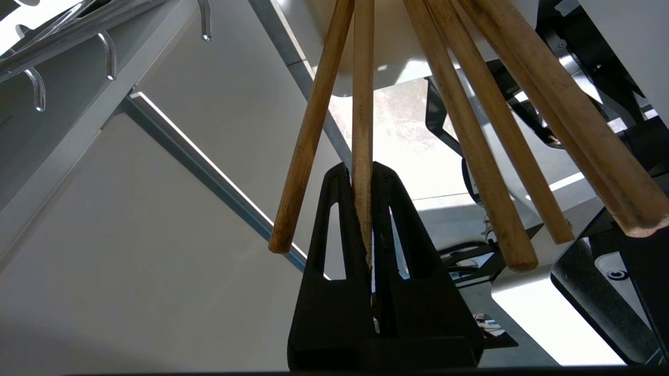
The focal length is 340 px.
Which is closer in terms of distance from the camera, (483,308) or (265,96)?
(483,308)

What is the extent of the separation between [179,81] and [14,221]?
25.0 cm

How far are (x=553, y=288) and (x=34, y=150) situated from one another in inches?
18.81

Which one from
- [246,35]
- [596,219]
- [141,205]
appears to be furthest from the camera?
[246,35]

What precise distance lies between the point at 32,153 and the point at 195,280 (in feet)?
0.693

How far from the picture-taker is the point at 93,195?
1.077 feet

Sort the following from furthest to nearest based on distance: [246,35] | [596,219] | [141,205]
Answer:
[246,35], [141,205], [596,219]

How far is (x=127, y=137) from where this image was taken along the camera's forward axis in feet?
1.215

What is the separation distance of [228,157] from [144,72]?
15.4 centimetres

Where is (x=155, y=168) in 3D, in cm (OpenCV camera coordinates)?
(-21.0, -2.9, 39.3)

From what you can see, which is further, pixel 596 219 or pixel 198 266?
pixel 198 266

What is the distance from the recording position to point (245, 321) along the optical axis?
48.2 centimetres

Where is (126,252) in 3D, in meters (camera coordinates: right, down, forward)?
(-0.215, 0.061, 0.346)

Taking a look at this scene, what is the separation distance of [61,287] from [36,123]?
0.624ft

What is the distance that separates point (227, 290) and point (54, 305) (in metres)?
0.202

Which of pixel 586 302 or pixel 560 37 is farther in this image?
pixel 560 37

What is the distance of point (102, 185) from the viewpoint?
33.8 cm

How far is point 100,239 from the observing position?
326mm

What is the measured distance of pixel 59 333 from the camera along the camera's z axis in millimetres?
284

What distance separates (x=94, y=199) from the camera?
0.330m

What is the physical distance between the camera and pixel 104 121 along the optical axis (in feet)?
1.160

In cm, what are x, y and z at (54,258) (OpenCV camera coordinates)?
(-24.3, 5.6, 29.0)

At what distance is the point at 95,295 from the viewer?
0.315 metres
